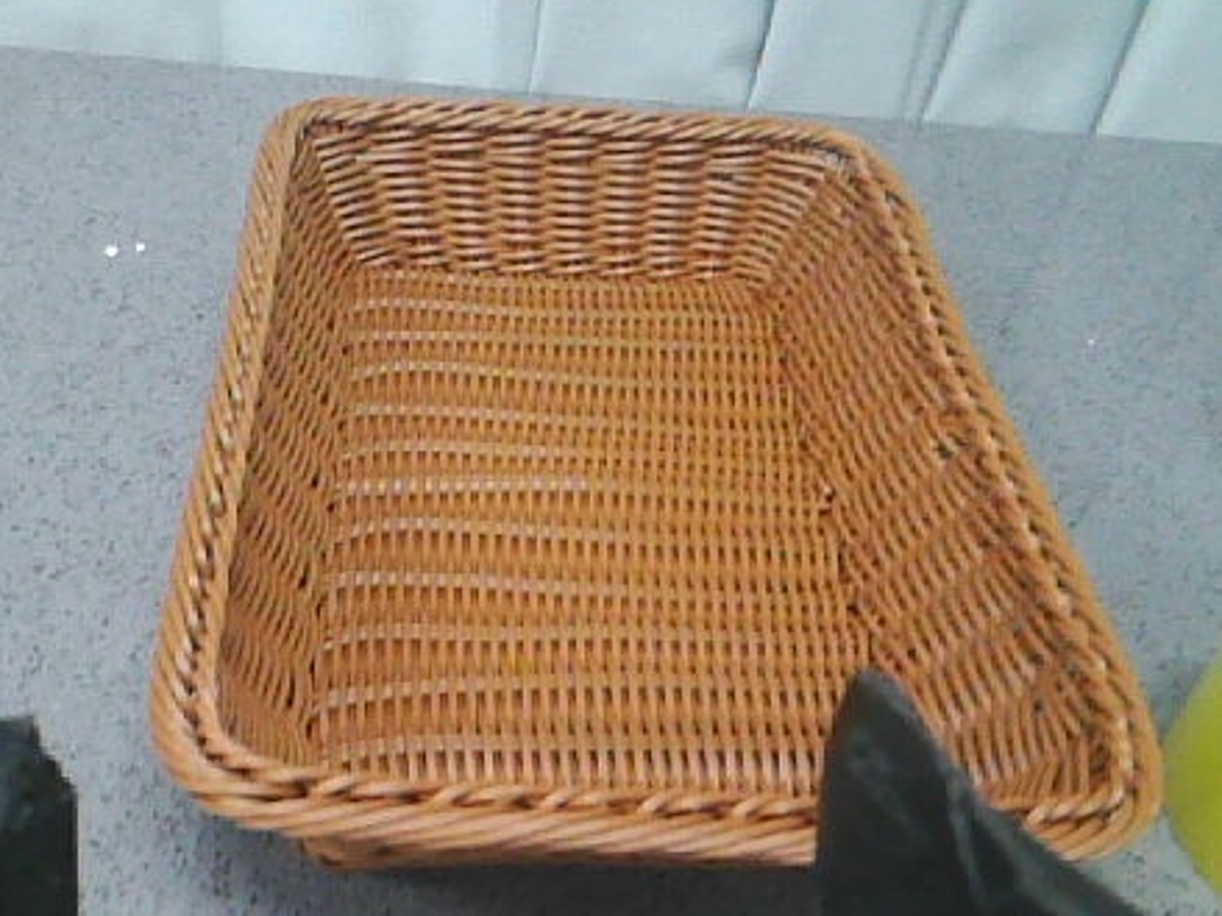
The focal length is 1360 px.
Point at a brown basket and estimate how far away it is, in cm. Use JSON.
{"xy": [605, 444], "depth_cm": 47.9}
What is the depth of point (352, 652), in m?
0.395
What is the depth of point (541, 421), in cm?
48.6
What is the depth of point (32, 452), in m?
0.467
